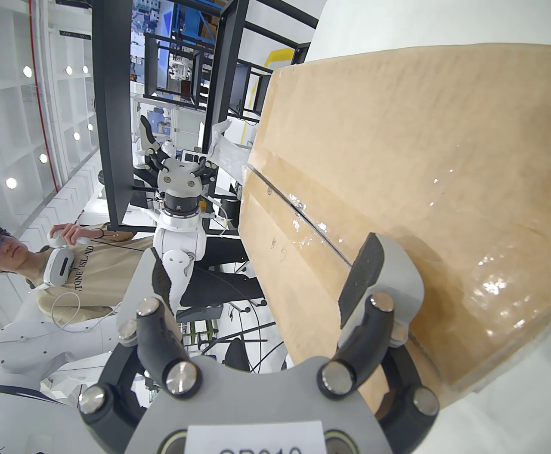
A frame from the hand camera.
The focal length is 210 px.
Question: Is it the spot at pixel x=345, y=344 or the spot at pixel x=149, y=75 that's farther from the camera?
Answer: the spot at pixel x=149, y=75

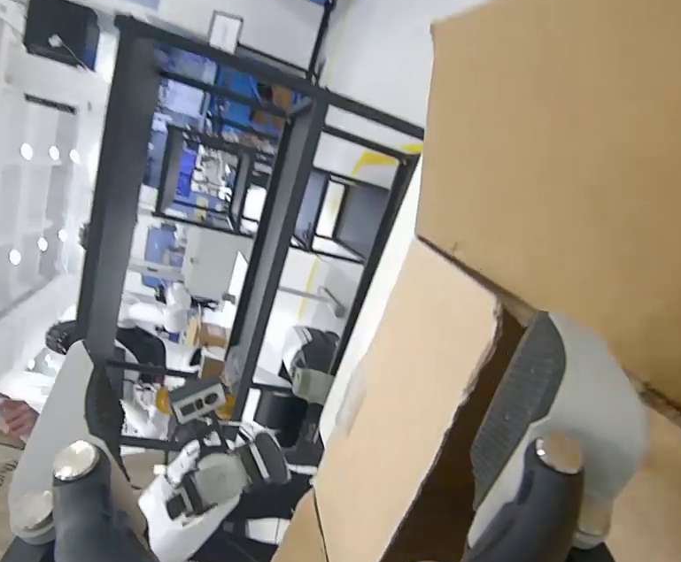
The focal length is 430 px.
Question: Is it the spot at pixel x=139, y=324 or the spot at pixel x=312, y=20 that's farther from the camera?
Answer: the spot at pixel x=312, y=20

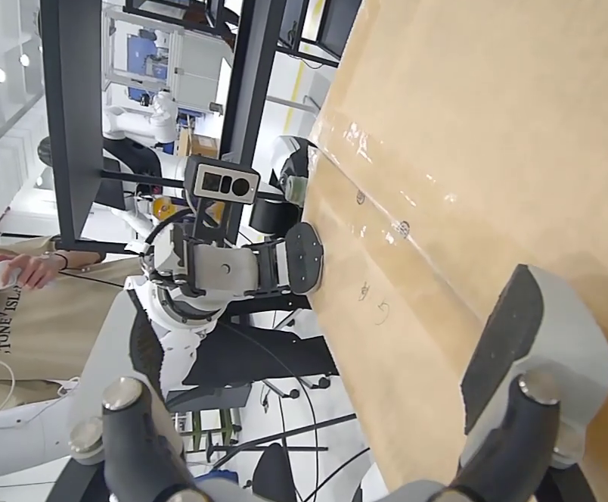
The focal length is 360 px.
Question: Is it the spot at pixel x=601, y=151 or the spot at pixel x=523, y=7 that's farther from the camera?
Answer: the spot at pixel x=523, y=7

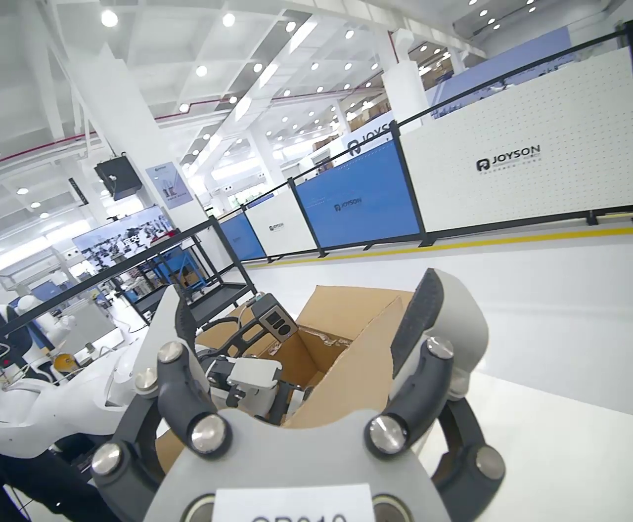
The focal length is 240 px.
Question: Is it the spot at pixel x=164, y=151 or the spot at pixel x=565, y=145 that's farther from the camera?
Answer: the spot at pixel x=164, y=151

